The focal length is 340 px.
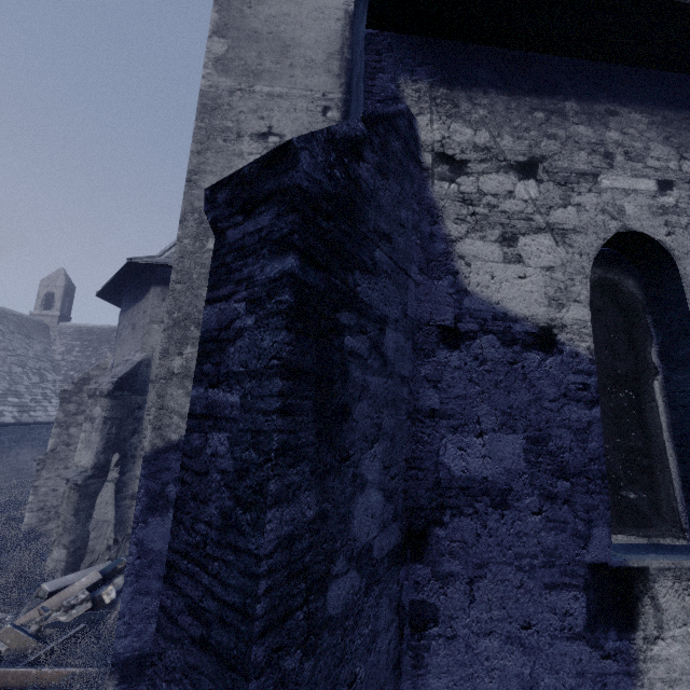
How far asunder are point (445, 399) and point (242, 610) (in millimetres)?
1809

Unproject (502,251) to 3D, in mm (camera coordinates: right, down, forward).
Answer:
(1300, -768, 2840)

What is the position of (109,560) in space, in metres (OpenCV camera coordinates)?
(-5.15, 4.70, 7.54)

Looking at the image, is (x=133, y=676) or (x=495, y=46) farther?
(x=133, y=676)

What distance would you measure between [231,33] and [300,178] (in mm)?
6588

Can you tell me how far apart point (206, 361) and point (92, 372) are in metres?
11.2

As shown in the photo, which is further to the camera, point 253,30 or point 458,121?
point 253,30

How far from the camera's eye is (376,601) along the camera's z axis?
75.9 inches

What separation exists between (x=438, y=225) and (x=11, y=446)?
1903 centimetres

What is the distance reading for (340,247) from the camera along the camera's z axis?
185 cm

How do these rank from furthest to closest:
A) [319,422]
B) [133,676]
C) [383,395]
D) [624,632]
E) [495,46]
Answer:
1. [133,676]
2. [495,46]
3. [624,632]
4. [383,395]
5. [319,422]

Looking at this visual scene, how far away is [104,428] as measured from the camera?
7.50m

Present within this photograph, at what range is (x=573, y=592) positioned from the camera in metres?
2.38

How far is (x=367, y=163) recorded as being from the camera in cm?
214

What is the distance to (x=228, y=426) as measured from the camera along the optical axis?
4.97 ft

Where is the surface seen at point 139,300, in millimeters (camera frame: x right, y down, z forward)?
(-5814, -1266, 9766)

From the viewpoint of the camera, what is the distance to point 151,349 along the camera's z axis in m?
8.76

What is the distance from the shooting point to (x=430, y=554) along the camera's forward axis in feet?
7.66

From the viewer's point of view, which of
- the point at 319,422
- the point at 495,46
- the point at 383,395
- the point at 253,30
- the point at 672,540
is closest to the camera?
the point at 319,422

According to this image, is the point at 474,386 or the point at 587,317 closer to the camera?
the point at 474,386

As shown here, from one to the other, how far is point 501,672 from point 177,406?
4222 mm

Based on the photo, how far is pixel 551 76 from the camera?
10.7 feet

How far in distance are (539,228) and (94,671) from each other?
294 inches
